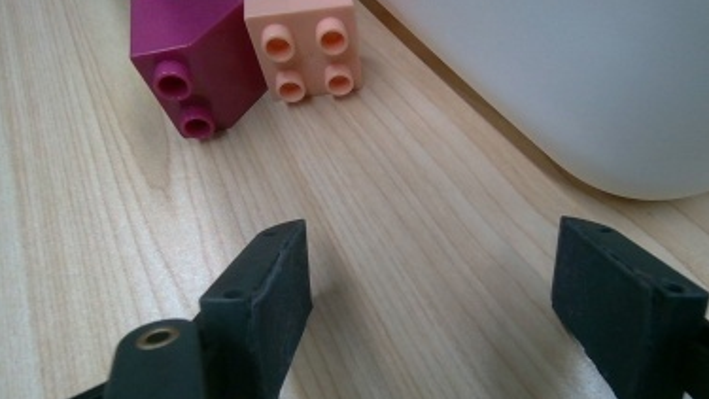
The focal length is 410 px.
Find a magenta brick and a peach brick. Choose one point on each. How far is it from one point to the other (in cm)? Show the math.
Magenta brick: at (191, 67), depth ≈ 11.5 cm
Peach brick: at (301, 38), depth ≈ 12.3 cm
Gap across the image ≈ 3.1 cm
Depth gap = 12.3 - 11.5 = 0.8 cm
Straight-line distance = √(gap across the image² + depth gap²) = √(3.1² + 0.8²) = 3.2 cm
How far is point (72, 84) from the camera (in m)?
0.148
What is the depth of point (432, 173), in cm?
12.7
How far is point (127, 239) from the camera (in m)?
0.116
